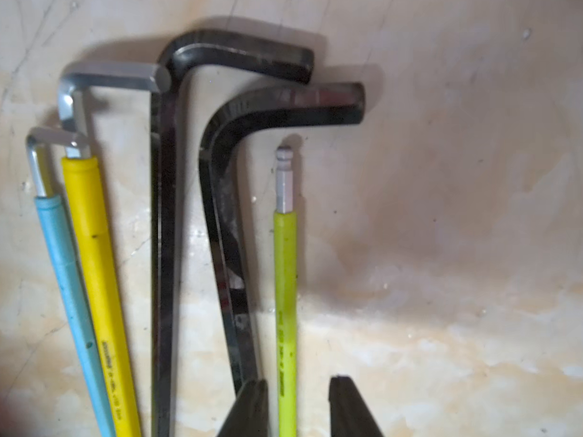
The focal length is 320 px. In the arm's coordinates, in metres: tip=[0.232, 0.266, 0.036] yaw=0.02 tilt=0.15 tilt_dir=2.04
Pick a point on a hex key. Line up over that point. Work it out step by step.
Hex key: at (235, 50)
Spot straight below the gripper: (299, 347)
Error right in the image ≈ -0.017 m
Error up in the image ≈ 0.091 m
Image right, in the arm's axes = (cos(yaw), sin(yaw)) = (cos(0.02), sin(0.02)) = (1.000, 0.020)
Image up, in the arm's axes = (-sin(yaw), cos(yaw)) = (-0.020, 1.000)
Move = error right × image right + error up × image up = -0.017 × (1.000, 0.020) + 0.091 × (-0.020, 1.000) = (-0.019, 0.091) m
Goal = tip + move = (0.232, 0.266) + (-0.019, 0.091) = (0.213, 0.357) m
Length of the move = √((-0.019)² + 0.091²) = 0.093 m
Lined up already (within 0.02 m)? 0.093 ≥ 0.02, so no
